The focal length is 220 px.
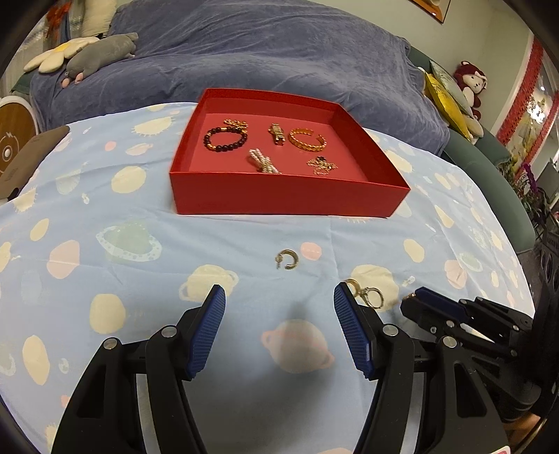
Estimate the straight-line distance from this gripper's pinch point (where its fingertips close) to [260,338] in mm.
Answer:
40

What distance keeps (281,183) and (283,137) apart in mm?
149

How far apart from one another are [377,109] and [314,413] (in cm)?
101.4

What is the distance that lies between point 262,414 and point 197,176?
176mm

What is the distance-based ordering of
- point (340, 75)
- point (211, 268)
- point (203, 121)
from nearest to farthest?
point (211, 268) → point (203, 121) → point (340, 75)

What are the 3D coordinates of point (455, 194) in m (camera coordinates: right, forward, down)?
(0.393, 0.363, -0.091)

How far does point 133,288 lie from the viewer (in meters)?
0.13

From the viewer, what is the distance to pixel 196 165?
22.9 cm

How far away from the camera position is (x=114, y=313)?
117 mm

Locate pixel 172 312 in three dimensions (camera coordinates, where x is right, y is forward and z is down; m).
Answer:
(-0.076, 0.133, 0.055)

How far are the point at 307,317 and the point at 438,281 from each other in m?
0.17

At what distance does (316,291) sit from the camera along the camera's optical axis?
16.9 centimetres

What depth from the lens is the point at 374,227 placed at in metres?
0.23

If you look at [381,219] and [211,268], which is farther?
[381,219]

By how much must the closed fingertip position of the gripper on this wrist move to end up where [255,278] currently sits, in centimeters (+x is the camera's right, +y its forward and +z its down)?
(-1.9, 3.4, -0.1)

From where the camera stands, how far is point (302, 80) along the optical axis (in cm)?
66.9

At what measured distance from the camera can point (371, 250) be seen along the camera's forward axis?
8.17 inches

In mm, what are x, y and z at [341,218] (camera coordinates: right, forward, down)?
(64, 223, -17)

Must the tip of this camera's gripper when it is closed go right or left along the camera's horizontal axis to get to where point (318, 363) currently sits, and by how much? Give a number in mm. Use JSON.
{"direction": "right", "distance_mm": 27}

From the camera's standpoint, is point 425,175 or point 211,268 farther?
point 425,175

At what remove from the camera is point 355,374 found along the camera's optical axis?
0.13 meters

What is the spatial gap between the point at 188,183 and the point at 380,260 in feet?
0.63

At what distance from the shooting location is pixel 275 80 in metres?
0.65

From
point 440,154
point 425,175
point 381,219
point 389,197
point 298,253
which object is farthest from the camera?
point 440,154

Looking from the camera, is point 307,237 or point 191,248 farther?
point 307,237

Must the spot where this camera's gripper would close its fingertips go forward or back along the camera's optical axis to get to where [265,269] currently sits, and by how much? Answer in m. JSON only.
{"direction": "forward", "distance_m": 0.040}

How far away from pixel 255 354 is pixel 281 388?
30mm
